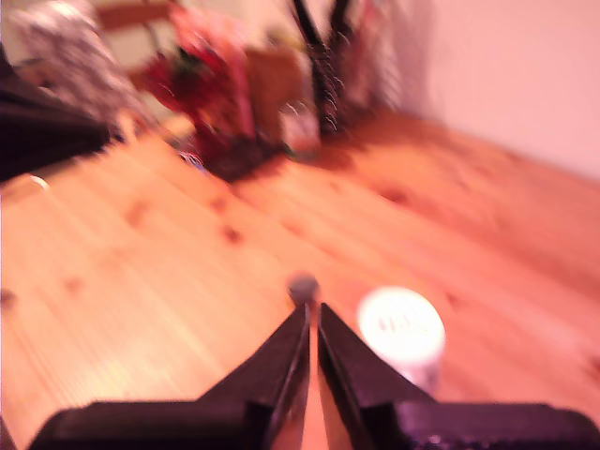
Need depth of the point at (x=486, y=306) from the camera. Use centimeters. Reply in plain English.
Looks like 47.8 cm.

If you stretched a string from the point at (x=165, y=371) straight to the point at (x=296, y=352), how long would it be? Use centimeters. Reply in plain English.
Roughly 39.2 cm.

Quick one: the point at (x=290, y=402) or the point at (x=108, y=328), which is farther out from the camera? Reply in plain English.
The point at (x=108, y=328) is deeper.

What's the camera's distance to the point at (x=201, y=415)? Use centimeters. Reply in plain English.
Looks like 5.5 cm.

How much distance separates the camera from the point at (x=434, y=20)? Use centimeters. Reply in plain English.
I'd say 65.7 cm.

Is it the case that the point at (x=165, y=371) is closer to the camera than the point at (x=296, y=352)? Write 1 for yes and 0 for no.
0

